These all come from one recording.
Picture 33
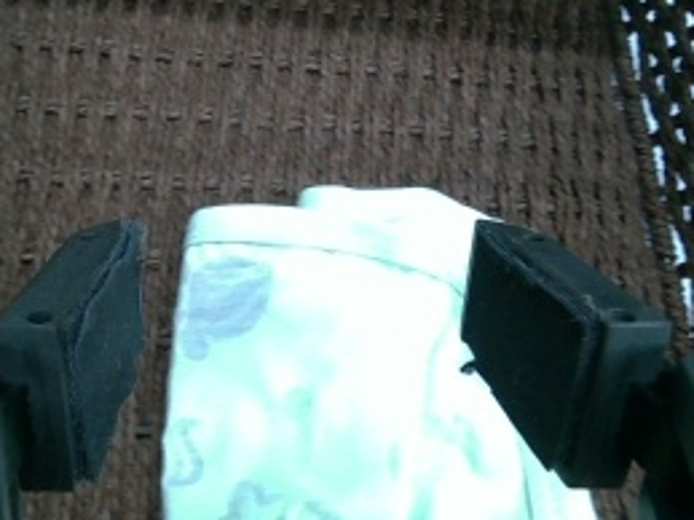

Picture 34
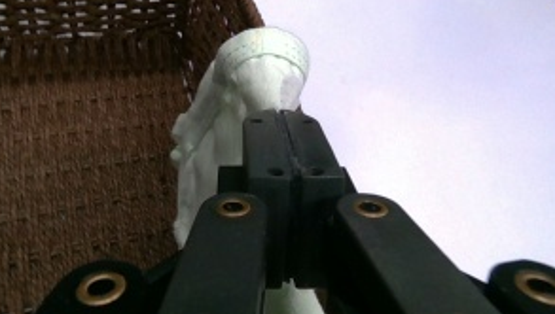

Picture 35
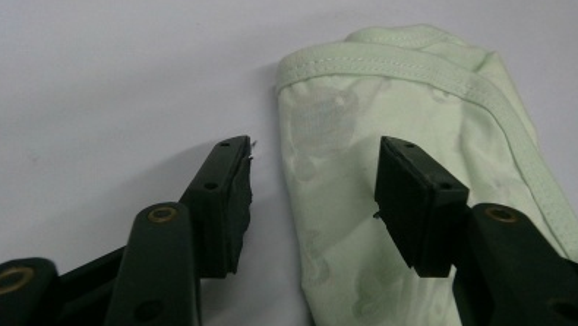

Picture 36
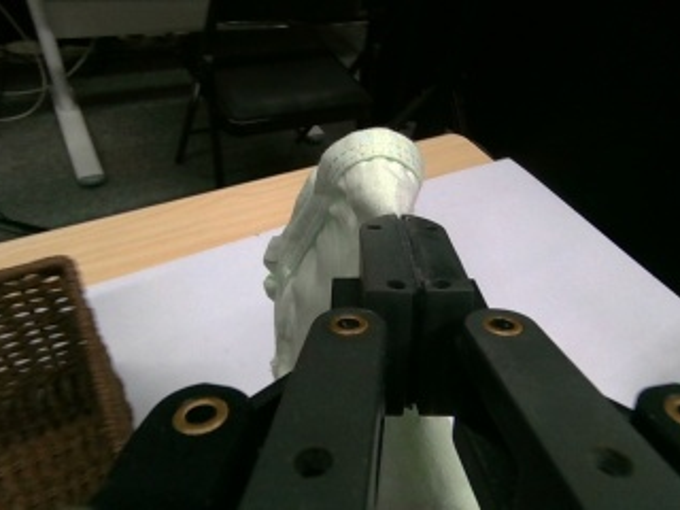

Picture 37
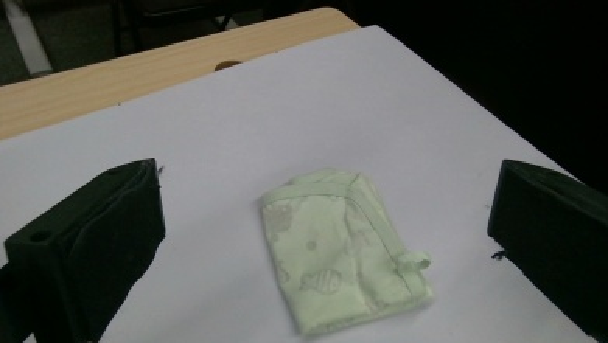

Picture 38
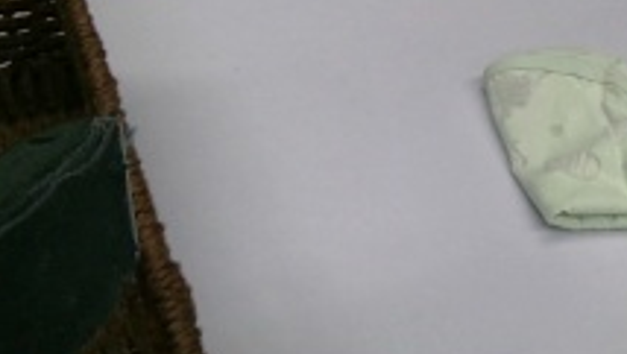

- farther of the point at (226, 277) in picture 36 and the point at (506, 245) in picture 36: the point at (506, 245) in picture 36
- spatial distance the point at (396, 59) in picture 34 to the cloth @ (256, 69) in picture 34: 297mm
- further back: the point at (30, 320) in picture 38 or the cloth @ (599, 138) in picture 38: the cloth @ (599, 138) in picture 38
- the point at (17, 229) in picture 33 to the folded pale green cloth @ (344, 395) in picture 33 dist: 113mm
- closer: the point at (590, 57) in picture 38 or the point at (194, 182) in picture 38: the point at (194, 182) in picture 38
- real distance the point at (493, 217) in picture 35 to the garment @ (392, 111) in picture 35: 54mm
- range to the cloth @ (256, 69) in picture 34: 150mm
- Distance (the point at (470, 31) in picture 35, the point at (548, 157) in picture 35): 77mm
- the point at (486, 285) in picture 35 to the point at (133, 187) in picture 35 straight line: 93mm
